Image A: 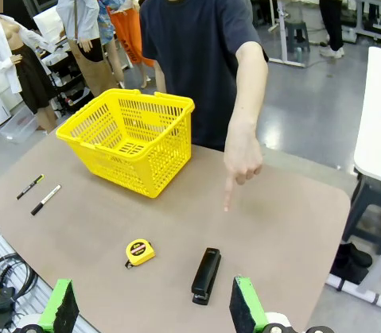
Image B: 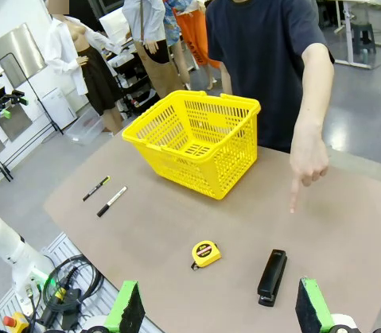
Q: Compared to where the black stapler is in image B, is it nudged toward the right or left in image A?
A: left
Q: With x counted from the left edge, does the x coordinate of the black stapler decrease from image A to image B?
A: no
